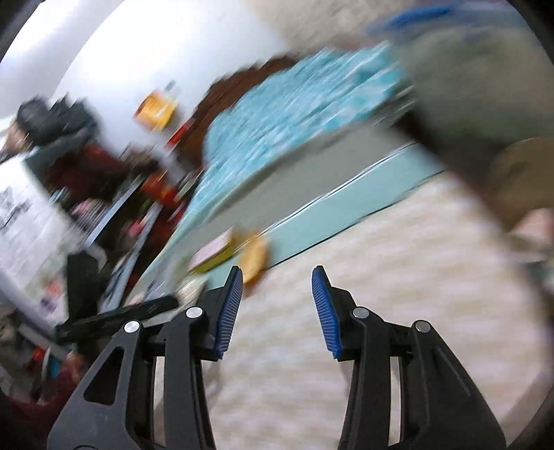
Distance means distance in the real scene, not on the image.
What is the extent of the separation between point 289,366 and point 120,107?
270.1cm

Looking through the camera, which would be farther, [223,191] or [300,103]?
[300,103]

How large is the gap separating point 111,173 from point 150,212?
1.891 ft

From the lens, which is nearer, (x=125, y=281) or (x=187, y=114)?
(x=125, y=281)

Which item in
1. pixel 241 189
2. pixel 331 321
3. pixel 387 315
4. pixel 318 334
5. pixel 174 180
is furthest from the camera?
pixel 174 180

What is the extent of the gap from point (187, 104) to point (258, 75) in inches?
31.57

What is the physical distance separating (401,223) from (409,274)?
5.7 cm

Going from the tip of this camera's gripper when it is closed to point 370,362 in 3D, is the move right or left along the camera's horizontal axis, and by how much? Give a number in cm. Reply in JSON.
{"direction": "right", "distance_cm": 2.6}

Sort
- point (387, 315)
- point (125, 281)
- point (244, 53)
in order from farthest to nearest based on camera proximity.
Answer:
1. point (244, 53)
2. point (125, 281)
3. point (387, 315)

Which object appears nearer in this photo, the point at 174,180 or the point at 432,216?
the point at 432,216

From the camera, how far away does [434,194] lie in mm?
171

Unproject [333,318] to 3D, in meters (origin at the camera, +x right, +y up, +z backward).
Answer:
(0.021, -0.036, -0.073)

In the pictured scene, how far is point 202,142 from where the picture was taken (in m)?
2.06

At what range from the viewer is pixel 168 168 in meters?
2.14

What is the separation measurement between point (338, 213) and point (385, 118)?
0.34 meters

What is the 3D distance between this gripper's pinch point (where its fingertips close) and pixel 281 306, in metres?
0.10

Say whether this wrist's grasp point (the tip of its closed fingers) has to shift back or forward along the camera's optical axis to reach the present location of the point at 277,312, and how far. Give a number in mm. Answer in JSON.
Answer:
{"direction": "forward", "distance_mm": 85}

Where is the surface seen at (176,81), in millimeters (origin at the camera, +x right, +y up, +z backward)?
(-1057, 1489, -1692)

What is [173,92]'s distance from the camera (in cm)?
174.9

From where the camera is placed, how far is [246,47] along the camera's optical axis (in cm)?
162.8

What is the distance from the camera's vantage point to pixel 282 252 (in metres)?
0.28

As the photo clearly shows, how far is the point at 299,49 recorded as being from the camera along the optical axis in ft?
5.27

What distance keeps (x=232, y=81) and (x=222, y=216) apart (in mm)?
1936

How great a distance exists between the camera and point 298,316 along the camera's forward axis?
0.19m

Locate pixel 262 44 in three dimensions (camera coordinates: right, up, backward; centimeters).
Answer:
(-15.4, 185.8, -163.5)

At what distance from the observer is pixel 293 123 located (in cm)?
66.4

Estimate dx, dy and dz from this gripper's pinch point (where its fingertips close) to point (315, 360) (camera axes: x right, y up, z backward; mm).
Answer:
(31, -78, -21)
